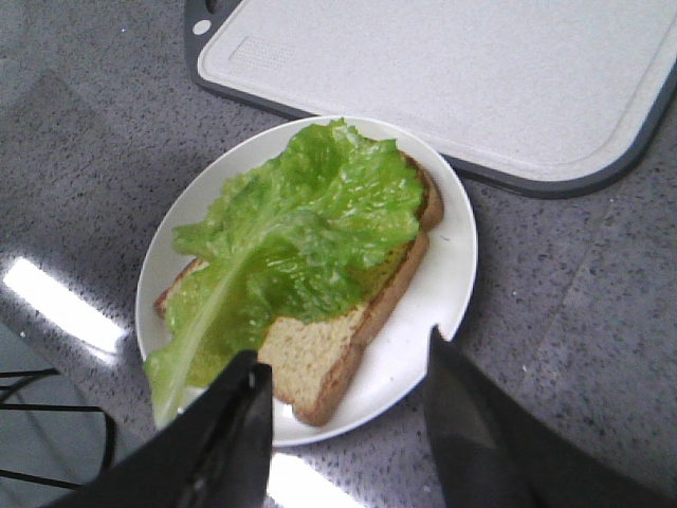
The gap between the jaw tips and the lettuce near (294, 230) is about 123 mm.
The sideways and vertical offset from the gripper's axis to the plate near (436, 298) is 43 mm to the right and 40 mm down.
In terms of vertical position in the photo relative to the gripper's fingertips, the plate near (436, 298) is further up.
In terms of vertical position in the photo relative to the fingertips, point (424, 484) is further down.
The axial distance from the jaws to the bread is 103 mm.
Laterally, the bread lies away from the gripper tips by 13 mm to the left.
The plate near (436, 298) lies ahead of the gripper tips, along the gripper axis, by 121 mm.
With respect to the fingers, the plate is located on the right.
